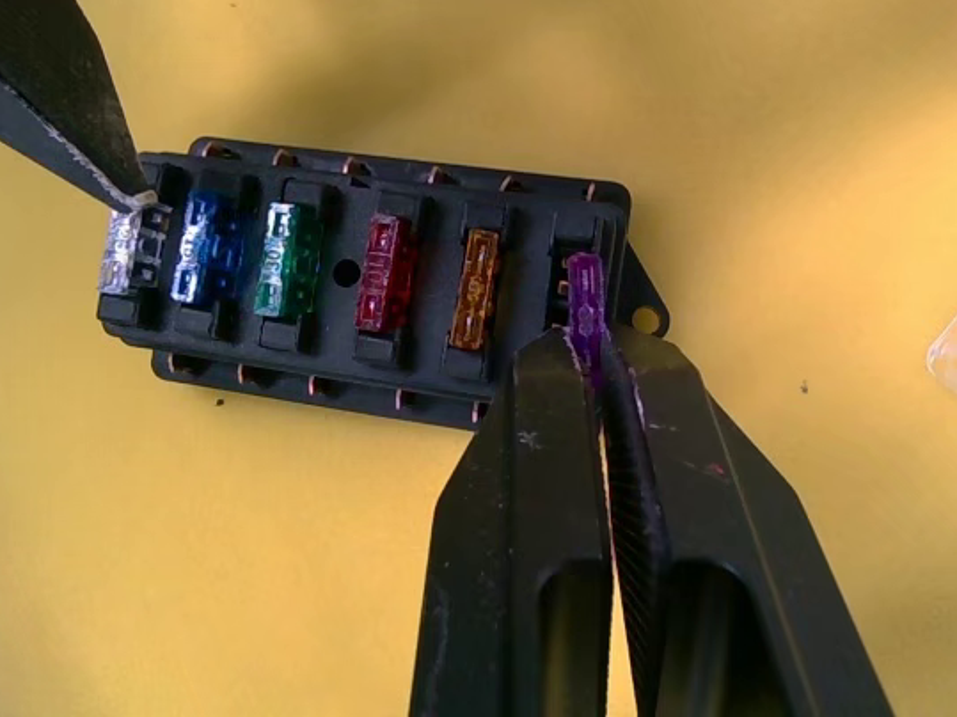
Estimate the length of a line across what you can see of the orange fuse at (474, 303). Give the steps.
Real span: about 2.0 cm
Edges: (466, 348), (487, 231)
Span in the image = sqrt((487 - 466)^2 + (348 - 231)^2) = 119 px
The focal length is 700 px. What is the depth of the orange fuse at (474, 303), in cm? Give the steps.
Depth = focal length * real span / span in the image = 700 * 2.0 / 119 = 11.8 cm
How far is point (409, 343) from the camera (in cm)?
12.3
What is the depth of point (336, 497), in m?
0.138
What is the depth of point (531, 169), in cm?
14.3
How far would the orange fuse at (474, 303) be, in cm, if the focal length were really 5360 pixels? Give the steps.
Depth = focal length * real span / span in the image = 5360 * 2.0 / 119 = 90.1 cm
